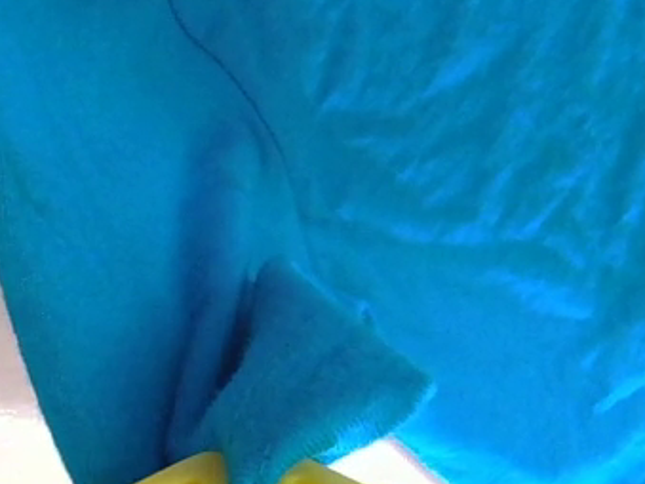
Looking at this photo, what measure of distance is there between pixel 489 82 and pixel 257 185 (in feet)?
0.307

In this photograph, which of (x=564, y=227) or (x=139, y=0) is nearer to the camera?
(x=139, y=0)

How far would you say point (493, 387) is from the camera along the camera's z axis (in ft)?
0.991

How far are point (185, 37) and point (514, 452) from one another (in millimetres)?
215

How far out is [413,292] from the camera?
0.879ft

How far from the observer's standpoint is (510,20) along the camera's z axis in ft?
0.836

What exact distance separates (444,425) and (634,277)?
10.4 cm

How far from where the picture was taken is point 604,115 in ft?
0.947

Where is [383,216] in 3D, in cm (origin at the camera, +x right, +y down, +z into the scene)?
(1.9, -0.9, 25.0)

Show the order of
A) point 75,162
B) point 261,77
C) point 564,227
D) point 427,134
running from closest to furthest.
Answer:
point 75,162
point 261,77
point 427,134
point 564,227

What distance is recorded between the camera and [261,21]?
8.27 inches

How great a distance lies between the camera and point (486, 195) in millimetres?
268

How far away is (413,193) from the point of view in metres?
0.253

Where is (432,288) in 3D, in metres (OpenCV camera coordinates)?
(0.038, 0.016, 0.272)

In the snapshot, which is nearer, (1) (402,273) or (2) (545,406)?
(1) (402,273)

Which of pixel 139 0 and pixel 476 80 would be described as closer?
pixel 139 0

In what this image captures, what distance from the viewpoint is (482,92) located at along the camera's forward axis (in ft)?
0.840

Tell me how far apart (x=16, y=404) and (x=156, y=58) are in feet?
0.336

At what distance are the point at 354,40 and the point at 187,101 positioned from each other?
0.188 ft

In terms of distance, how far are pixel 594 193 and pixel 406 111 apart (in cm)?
9.7

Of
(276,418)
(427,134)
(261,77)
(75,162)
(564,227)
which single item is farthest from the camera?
(564,227)

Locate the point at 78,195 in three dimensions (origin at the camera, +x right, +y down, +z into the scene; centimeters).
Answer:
(-6.2, -1.2, 18.4)

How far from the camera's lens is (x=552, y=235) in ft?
0.954
